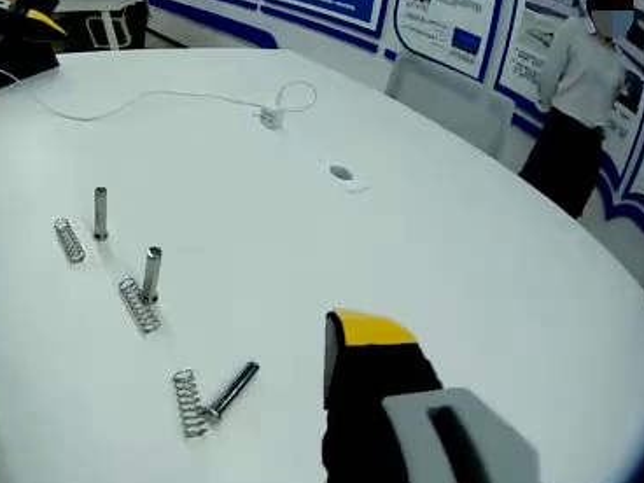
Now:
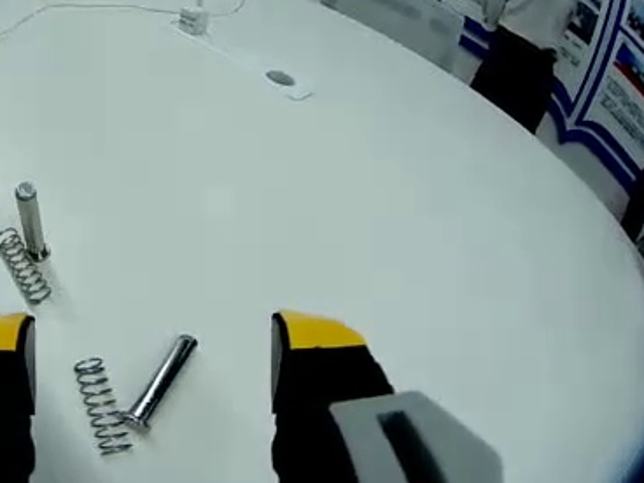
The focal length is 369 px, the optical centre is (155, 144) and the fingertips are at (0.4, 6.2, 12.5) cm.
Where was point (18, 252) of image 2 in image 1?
[135, 296]
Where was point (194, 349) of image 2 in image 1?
[256, 371]
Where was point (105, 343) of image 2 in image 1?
[196, 362]
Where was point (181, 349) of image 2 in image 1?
[247, 370]
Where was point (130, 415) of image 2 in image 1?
[209, 409]
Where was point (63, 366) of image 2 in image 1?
[166, 376]
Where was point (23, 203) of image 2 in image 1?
[150, 262]
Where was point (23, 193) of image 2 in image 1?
[151, 254]
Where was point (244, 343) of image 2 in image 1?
[293, 371]
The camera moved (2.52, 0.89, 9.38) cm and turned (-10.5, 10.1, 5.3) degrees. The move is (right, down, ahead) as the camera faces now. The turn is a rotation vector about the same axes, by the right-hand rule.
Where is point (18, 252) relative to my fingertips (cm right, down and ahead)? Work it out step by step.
Match in image 1: (135, 296)
Lens distortion: too large to triangulate
Depth by eye ≈ 21.3 cm
Right of the camera ≈ -8.6 cm
Down from the camera ≈ 6.8 cm
From the fingertips = (right, down, depth) - fingertips = (-8.6, 6.8, 21.3) - (0.4, 6.2, 12.5) = (-9.0, 0.6, 8.8) cm
Between the fingers? no
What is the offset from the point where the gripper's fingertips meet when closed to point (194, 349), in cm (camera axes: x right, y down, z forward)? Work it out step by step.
Match in image 1: (256, 371)
Lens distortion: too large to triangulate
Depth by eye ≈ 17.8 cm
Right of the camera ≈ 2.1 cm
Down from the camera ≈ 11.2 cm
From the fingertips = (right, down, depth) - fingertips = (2.1, 11.2, 17.8) - (0.4, 6.2, 12.5) = (1.7, 5.0, 5.3) cm
Between the fingers? no
